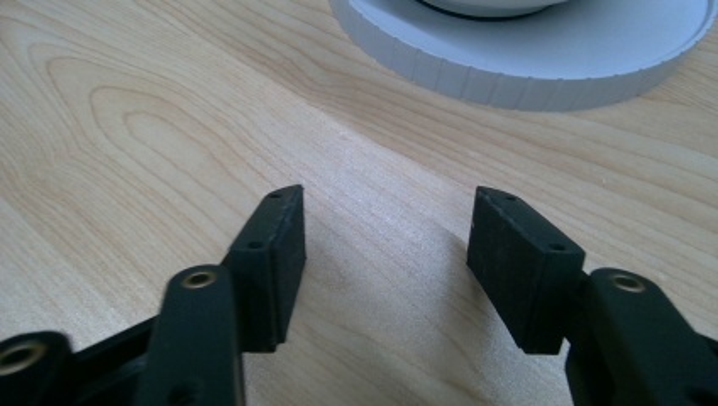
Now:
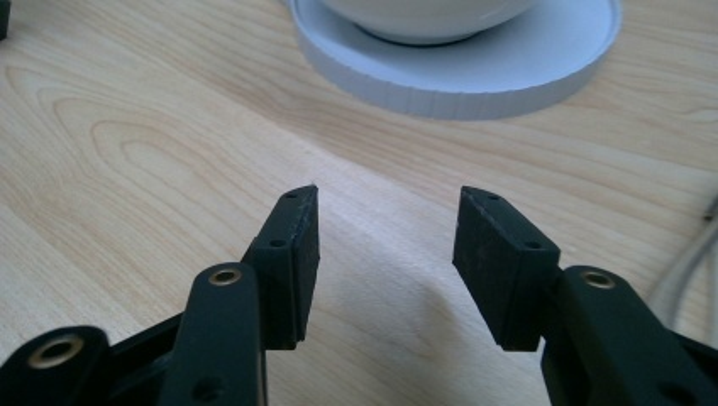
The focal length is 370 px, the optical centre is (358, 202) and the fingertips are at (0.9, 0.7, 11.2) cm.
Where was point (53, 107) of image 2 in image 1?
[46, 66]
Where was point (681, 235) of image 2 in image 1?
out of view
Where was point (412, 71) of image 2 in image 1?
[471, 49]
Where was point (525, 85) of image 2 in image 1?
[608, 73]
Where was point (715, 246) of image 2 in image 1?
out of view
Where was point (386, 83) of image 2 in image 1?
[441, 61]
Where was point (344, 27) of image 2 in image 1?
out of view
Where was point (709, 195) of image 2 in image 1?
out of view
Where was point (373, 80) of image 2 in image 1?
[425, 56]
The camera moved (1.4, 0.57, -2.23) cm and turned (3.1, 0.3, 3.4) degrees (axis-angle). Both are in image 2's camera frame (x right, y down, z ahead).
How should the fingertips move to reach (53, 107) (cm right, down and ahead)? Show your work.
Same point in image 1: (46, 66)
Lens distortion: small, but the point shifts too little to triangulate reliably
Estimated depth ~ 17.2 cm
Right of the camera ~ -14.4 cm
Down from the camera ~ -4.5 cm
Offset = (right, down, depth) - fingertips = (-14.4, -4.5, 17.2) - (0.9, 0.7, 11.2) = (-15.3, -5.2, 6.0) cm
Would closing now pinch that exact spot? no
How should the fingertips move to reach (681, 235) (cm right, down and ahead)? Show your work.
Same point in image 1: out of view, so can't triangulate
Estimated depth ~ 12.9 cm
Right of the camera = (x - centre x) * depth / focal length = (681 - 358) * 12.9 / 370 = 11.3 cm
Down from the camera = (y - centre y) * depth / focal length = (235 - 202) * 12.9 / 370 = 1.2 cm
Offset = (right, down, depth) - fingertips = (11.3, 1.2, 12.9) - (0.9, 0.7, 11.2) = (10.4, 0.5, 1.7) cm
Would closing now pinch that exact spot? no
